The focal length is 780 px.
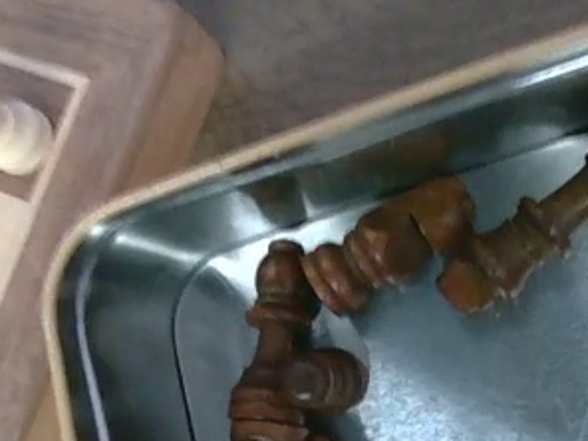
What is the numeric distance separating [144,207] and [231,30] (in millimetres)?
82

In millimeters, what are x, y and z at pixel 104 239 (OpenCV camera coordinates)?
(-36, 4, 150)

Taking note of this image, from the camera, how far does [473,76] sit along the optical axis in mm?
128

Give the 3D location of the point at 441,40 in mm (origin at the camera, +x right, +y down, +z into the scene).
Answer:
(36, -43, 192)

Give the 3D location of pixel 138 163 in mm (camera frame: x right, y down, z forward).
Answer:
(-37, -13, 186)

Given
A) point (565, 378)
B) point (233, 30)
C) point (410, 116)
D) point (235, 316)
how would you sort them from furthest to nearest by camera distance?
point (233, 30) → point (235, 316) → point (565, 378) → point (410, 116)

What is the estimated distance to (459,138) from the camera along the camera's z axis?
0.157m

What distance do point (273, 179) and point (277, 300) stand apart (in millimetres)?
34

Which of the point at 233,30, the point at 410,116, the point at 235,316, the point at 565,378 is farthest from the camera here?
the point at 233,30

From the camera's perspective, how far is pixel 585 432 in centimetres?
16.1

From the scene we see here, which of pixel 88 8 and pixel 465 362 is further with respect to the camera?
pixel 88 8

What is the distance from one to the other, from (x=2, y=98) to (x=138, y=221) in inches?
2.78

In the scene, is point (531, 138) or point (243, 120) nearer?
point (531, 138)

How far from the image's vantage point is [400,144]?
15.1 centimetres

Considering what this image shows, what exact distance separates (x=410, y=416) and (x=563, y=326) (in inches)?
1.54

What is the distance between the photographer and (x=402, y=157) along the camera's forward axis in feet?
0.523

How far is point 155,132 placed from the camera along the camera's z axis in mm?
188

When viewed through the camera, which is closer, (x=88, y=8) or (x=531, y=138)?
(x=531, y=138)

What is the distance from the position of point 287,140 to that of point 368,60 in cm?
6.8

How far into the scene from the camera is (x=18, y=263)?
18.6cm

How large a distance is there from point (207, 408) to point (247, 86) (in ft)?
0.272

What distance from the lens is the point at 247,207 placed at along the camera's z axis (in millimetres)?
164

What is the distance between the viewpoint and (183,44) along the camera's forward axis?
189 mm
